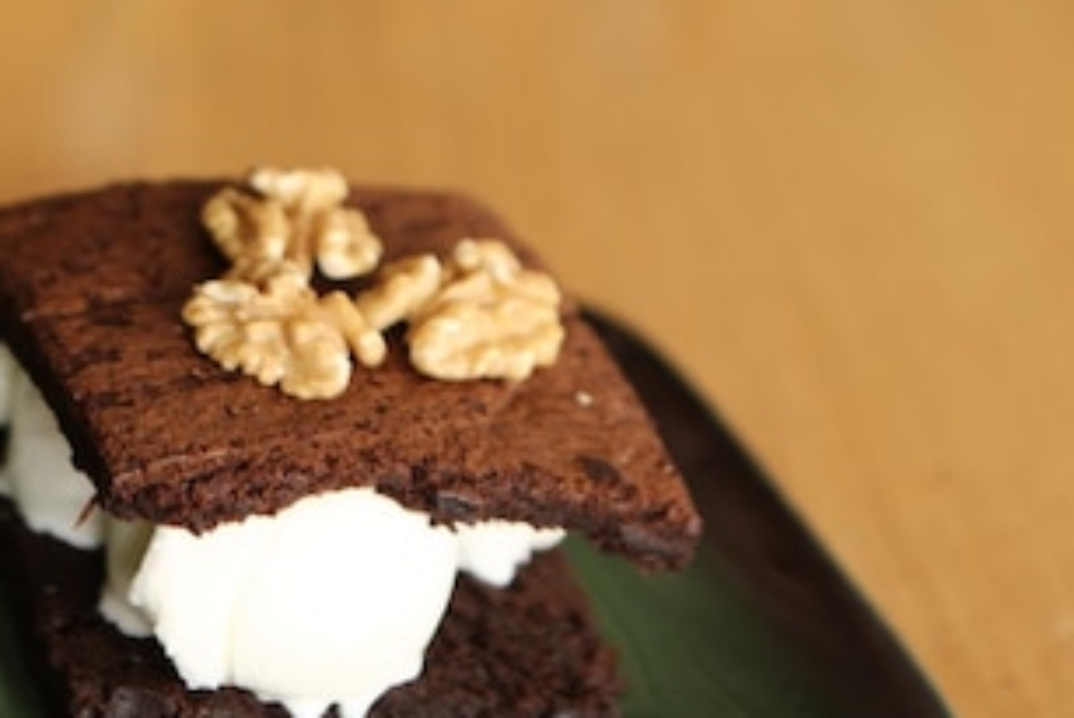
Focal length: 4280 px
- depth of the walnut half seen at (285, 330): 59.0 centimeters.
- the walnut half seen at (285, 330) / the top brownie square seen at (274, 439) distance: 2.1 centimeters.
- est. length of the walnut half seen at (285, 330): 2.8 centimeters.
